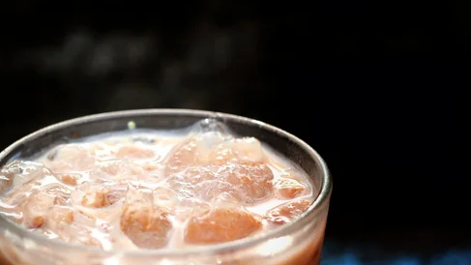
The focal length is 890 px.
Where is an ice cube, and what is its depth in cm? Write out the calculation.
Position in the image: (224, 183)
Opposite edges: (168, 182), (272, 183)
Size in the image = √((272 - 168)² + (183 - 182)²) = 104 px
Actual size ≈ 2.6 cm
Distance from the camera = focal length × actual size / size in the image = 890 × 2.6 / 104 = 22.2 cm
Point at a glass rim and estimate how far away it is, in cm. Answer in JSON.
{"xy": [154, 253], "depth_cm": 18.4}
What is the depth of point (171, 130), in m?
0.27
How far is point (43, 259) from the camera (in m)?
0.19
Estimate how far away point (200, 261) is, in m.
0.18
